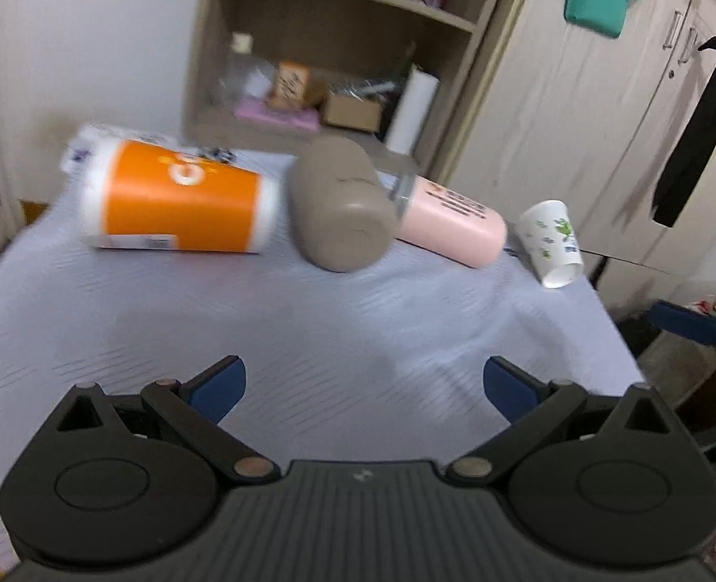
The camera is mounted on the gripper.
Input: Tell me the distance from the camera to the surface at (238, 426). No need to be exact.
Output: I'd estimate 18 centimeters.
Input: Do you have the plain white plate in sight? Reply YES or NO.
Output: NO
Input: Find the orange paper cup. Give the pixel, then the depth in cm. It may not be in the frame, in which case answer unknown.
Output: (176, 204), 22 centimeters
Input: Is a cloth-covered table in the frame? Reply YES or NO.
Output: YES
Input: Where in the image do you see a small white printed paper cup, and how far from the camera (in cm)? It may not be in the frame, in which case answer unknown.
Output: (553, 243), 36 centimeters
Input: checking depth order, the surface at (445, 326) or the surface at (141, 211) nearer the camera?
Output: the surface at (141, 211)
